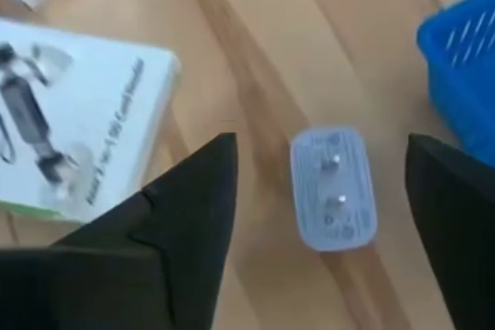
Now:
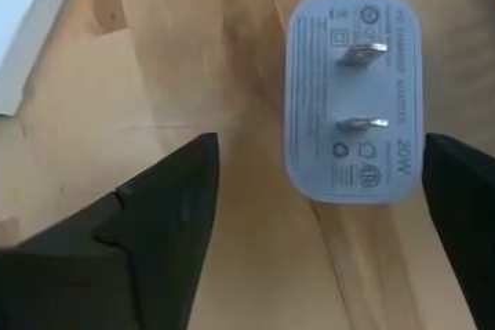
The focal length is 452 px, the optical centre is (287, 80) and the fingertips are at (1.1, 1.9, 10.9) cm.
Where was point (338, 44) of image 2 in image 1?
[319, 158]
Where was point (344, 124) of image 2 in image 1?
[329, 202]
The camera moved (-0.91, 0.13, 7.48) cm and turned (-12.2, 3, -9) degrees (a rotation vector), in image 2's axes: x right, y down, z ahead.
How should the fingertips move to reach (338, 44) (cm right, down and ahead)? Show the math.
Match in image 1: (319, 158)
Lens distortion: small
Without the rotation = (319, 158) rotated by (12.2, -3, 9) degrees = (290, 63)
Shift in x = 290 - 338 = -48 px
Pixels from centre = 290 - 287 = 3 px
Depth = (focal length * move right - pixels from centre * move ahead) / shift = (452 * (-0.91) - 3 * 7.48) / (-48) = (-411.32 - 22.44) / (-48) = -433.76 / (-48) = 9.0 cm
Right of the camera = (x - centre x) * depth / focal length = (338 - 287) * 9.0 / 452 = 1.0 cm
Down from the camera = (y - centre y) * depth / focal length = (44 - 80) * 9.0 / 452 = -0.7 cm
From the fingertips = (right, down, depth) - fingertips = (1.0, -0.7, 9.0) - (1.1, 1.9, 10.9) = (-0.1, -2.6, -1.9) cm
Between the fingers? no
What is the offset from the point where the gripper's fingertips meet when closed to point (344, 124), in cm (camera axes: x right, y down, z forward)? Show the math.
Match in image 1: (329, 202)
Lens distortion: small
Without the rotation = (329, 202) rotated by (12.2, -3, 9) degrees = (293, 106)
Shift in x = 293 - 344 = -51 px
Pixels from centre = 293 - 287 = 6 px
Depth = (focal length * move right - pixels from centre * move ahead) / shift = (452 * (-0.91) - 6 * 7.48) / (-51) = (-411.32 - 44.88) / (-51) = -456.2 / (-51) = 8.9 cm
Right of the camera = (x - centre x) * depth / focal length = (344 - 287) * 8.9 / 452 = 1.1 cm
Down from the camera = (y - centre y) * depth / focal length = (124 - 80) * 8.9 / 452 = 0.9 cm
From the fingertips = (right, down, depth) - fingertips = (1.1, 0.9, 8.9) - (1.1, 1.9, 10.9) = (0.0, -1.0, -2.0) cm
Between the fingers? maybe
